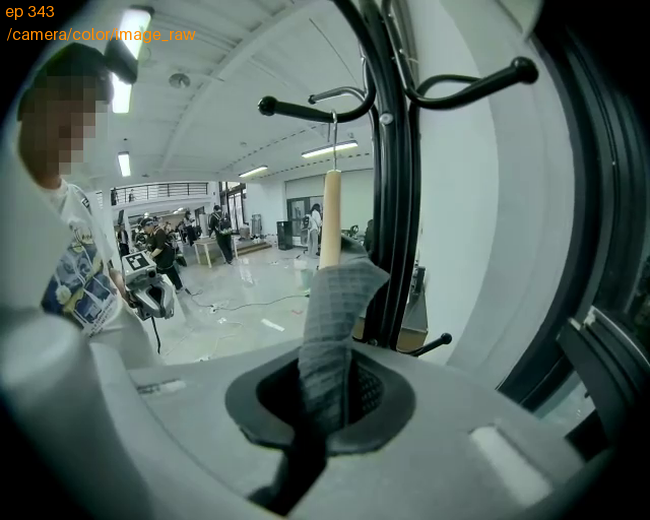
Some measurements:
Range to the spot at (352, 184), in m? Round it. 4.1 meters.
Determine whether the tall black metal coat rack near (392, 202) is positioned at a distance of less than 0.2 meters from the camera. Yes.
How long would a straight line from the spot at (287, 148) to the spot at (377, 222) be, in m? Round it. 4.0 meters.
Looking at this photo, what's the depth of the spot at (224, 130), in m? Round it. 1.9 meters.
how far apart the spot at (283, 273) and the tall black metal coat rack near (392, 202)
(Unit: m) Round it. 3.2 meters.
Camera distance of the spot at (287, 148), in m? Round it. 3.1 meters.
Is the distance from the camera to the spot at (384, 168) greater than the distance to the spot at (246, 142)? No.
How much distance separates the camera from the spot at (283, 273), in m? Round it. 3.2 meters.
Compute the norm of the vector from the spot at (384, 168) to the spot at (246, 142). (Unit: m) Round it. 3.8 meters.
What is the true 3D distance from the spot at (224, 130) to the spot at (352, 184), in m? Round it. 3.3 meters.
